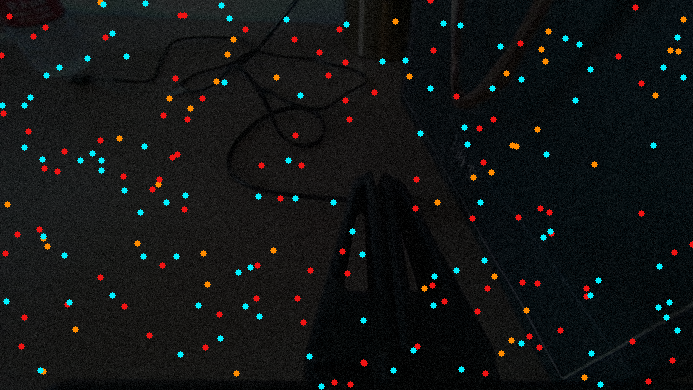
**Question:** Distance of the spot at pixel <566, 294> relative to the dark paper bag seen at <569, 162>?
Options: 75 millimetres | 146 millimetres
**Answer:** 75 millimetres

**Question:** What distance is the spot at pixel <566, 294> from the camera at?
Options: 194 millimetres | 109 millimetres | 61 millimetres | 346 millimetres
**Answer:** 194 millimetres

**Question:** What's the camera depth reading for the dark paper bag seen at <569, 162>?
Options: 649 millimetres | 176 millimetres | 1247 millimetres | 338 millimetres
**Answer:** 176 millimetres

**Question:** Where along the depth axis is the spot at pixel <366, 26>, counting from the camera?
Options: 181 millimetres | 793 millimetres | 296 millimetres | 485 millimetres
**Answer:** 485 millimetres

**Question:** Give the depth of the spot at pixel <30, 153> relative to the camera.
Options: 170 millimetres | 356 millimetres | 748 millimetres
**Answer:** 356 millimetres

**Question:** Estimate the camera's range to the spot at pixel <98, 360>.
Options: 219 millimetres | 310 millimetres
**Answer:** 219 millimetres

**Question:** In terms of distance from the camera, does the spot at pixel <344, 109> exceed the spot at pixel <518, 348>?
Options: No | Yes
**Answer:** Yes

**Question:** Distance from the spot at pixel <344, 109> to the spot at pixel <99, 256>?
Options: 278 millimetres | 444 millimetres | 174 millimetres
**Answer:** 278 millimetres

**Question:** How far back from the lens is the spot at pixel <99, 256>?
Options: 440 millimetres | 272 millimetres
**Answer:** 272 millimetres

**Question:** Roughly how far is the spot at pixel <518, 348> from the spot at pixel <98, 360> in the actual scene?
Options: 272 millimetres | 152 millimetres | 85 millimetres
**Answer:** 272 millimetres

